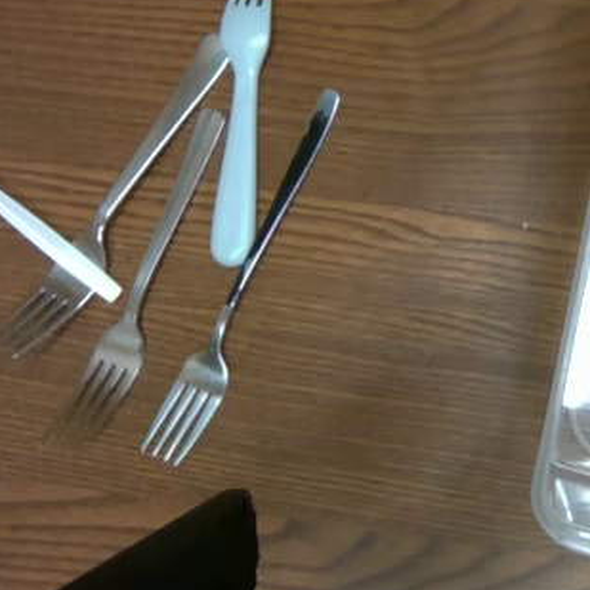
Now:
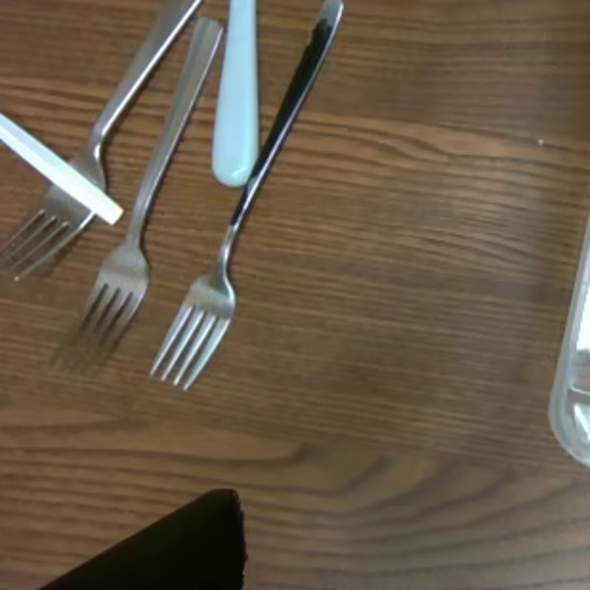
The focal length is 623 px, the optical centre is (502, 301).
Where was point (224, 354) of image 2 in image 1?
[215, 429]
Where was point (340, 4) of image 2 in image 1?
[337, 97]
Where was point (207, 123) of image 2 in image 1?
[207, 206]
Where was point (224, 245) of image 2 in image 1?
[219, 323]
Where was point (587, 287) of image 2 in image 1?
[569, 364]
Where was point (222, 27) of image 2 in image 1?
[225, 117]
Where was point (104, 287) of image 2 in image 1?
[99, 363]
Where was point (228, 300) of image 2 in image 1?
[221, 377]
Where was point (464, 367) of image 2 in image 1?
[451, 443]
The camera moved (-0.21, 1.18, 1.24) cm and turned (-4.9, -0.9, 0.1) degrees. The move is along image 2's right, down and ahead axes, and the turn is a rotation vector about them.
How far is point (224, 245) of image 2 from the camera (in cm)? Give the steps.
Match in image 1: (219, 323)
Lens distortion: small
With the camera's turn undone = (219, 323) rotated by (4.9, 0.9, -0.1) degrees = (231, 270)
Shift in y = 270 - 245 = 25 px
Pixels from centre = 270 - 301 = -31 px
Depth = (focal length * move down - pixels from centre * move ahead) / shift = (623 * 1.18 - (-31) * 1.24) / 25 = (735.14 - (-38.44)) / 25 = 773.58 / 25 = 30.9 cm
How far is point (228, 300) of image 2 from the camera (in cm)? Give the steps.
Match in image 1: (221, 377)
Lens distortion: small
With the camera's turn undone = (221, 377) rotated by (4.9, 0.9, -0.1) degrees = (235, 323)
Shift in y = 323 - 300 = 23 px
Pixels from centre = 323 - 301 = 22 px
Depth = (focal length * move down - pixels from centre * move ahead) / shift = (623 * 1.18 - 22 * 1.24) / 23 = (735.14 - 27.28) / 23 = 707.86 / 23 = 30.8 cm
